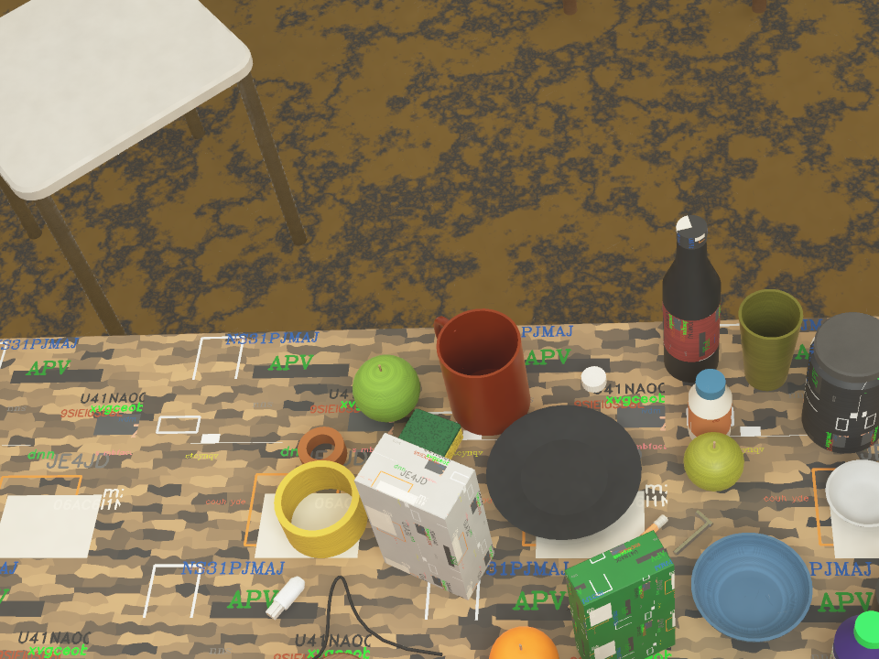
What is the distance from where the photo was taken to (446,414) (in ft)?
5.158

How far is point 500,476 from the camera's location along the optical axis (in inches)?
59.08

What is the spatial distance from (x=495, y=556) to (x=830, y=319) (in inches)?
16.32

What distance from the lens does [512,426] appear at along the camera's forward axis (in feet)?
5.022

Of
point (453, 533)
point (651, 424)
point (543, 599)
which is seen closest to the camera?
point (453, 533)

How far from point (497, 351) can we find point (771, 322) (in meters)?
0.297

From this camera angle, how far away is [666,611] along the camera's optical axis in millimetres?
1308

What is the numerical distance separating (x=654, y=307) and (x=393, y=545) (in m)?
1.133

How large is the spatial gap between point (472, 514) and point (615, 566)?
0.171m

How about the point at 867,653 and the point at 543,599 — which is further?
the point at 543,599

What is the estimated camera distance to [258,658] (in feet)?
4.694

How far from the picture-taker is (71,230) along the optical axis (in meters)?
2.744

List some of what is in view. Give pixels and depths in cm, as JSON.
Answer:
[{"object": "plug", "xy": [286, 597], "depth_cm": 145.3}, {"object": "bottle", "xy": [710, 405], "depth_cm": 144.2}]

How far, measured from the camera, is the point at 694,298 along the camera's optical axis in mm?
1435

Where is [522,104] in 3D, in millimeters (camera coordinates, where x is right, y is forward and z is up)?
(163, 2771, 442)

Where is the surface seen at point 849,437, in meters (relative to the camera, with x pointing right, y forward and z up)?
(0.419, 1.441, -0.111)

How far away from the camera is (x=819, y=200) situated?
252.6 cm
